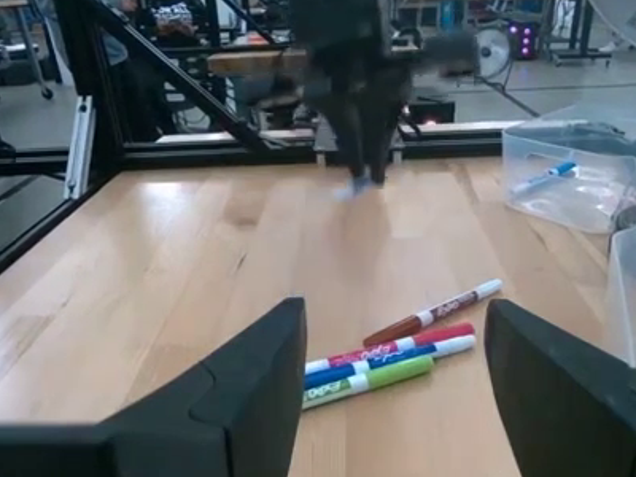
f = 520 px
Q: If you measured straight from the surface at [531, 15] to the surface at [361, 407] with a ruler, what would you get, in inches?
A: 165.4
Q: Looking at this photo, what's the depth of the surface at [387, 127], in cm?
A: 39.7
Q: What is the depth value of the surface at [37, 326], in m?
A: 0.427
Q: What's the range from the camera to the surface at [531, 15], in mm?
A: 3779
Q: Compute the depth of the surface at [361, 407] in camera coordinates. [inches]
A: 12.4
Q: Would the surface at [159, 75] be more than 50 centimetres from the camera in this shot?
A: Yes.
